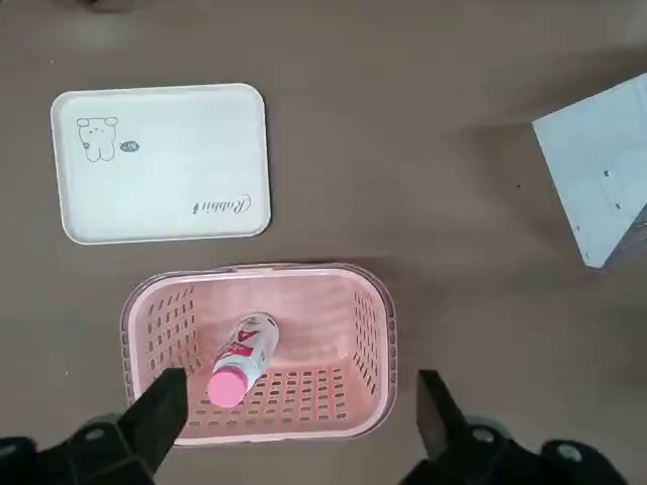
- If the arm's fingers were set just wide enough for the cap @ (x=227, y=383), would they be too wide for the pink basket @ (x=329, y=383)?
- no
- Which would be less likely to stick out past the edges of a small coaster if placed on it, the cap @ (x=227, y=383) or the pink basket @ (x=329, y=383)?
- the cap
